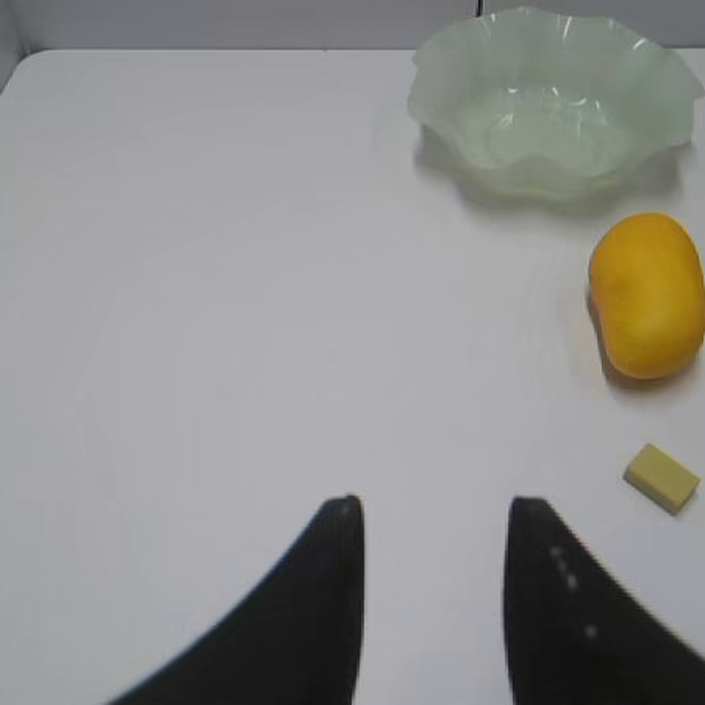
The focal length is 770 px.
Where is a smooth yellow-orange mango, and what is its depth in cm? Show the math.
Pixel: (646, 277)
Endpoints: (595, 309), (704, 281)
Size in pixels = sqrt((704 - 595)^2 + (309 - 281)^2) = 113 px
Actual size: about 6.1 cm
Depth = focal length * actual size / size in pixels = 770 * 6.1 / 113 = 41.6 cm
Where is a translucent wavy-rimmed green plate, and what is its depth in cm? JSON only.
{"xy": [552, 102], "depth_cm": 63.3}
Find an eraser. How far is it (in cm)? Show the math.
Pixel: (660, 477)
Endpoints: (647, 496), (674, 460)
Size in pixels = sqrt((674 - 647)^2 + (496 - 460)^2) = 45 px
Actual size: about 2.4 cm
Depth = focal length * actual size / size in pixels = 770 * 2.4 / 45 = 41.1 cm
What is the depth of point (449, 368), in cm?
45.1
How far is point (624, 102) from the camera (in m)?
0.610
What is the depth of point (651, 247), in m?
0.442
